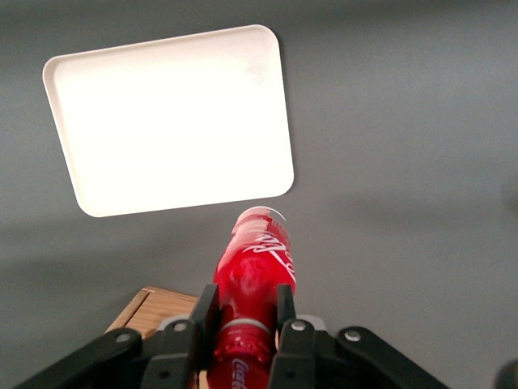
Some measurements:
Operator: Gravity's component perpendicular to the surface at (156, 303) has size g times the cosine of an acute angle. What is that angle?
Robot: Around 89°.
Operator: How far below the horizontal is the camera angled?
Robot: Around 76°.
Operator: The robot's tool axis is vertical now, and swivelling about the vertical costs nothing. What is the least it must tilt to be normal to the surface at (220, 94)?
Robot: Around 0°.
